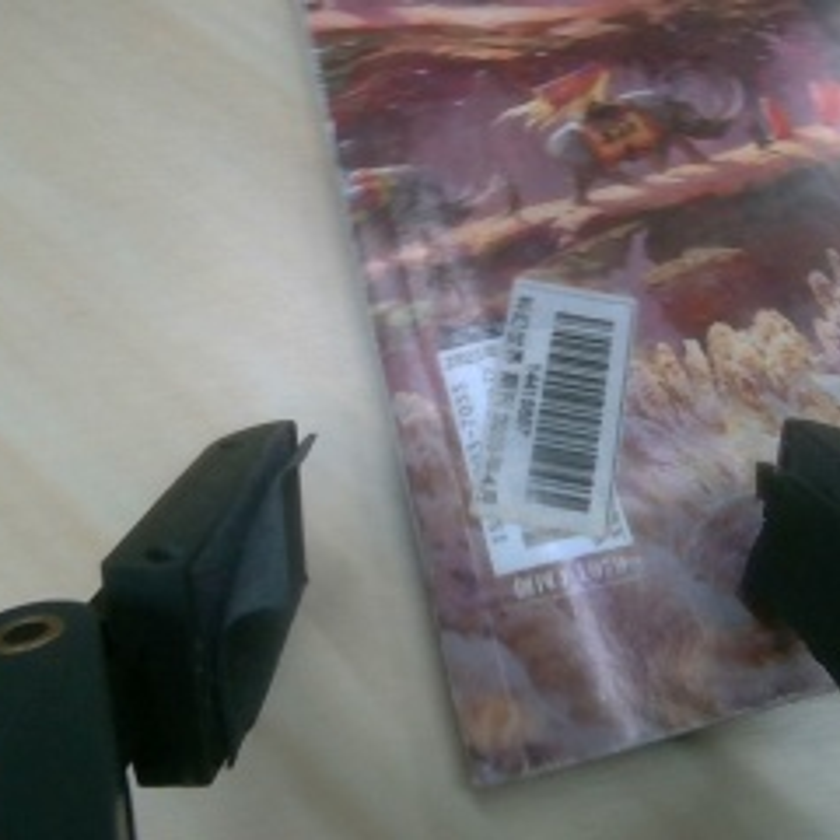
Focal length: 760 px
Hey, how wide's the white barcode sticker @ <544, 488>, in millimeters? A rough figure will do. Number only.
21

